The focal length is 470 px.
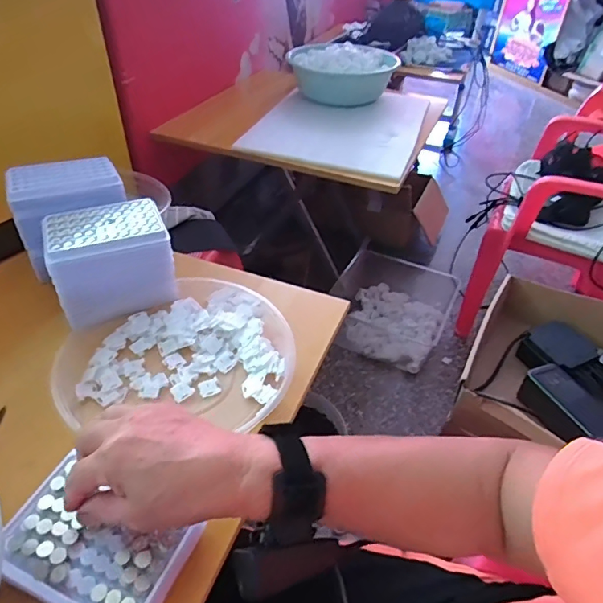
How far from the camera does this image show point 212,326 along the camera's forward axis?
576 millimetres

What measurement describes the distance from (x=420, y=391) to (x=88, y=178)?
0.947 metres

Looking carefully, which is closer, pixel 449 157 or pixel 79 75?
pixel 79 75

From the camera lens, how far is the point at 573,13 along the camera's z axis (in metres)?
2.263

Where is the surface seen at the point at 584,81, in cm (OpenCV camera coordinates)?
(136.7, -106.4, 227.0)

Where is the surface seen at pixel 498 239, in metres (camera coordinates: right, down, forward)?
(0.487, -0.154, 1.164)

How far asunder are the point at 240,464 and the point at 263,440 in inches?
1.15

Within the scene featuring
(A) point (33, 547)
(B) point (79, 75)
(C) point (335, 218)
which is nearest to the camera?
(A) point (33, 547)

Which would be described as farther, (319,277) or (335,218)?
(335,218)

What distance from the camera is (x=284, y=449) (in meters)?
0.347

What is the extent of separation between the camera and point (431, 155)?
2.076m

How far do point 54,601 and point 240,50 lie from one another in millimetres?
1491

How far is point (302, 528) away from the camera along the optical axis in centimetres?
34.0

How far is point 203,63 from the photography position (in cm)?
131.8

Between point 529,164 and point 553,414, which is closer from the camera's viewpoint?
point 553,414

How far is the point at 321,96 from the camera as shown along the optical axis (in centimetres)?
130.2

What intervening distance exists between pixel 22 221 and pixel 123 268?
0.154 metres

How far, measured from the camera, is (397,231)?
1.597 metres

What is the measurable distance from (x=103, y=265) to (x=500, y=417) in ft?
1.691

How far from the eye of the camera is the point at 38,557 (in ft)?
1.178

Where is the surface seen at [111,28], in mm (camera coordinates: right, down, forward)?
(-399, -572, 984)

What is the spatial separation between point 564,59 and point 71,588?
290.1cm

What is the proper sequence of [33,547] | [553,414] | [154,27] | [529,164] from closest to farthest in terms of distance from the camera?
[33,547] < [553,414] < [154,27] < [529,164]
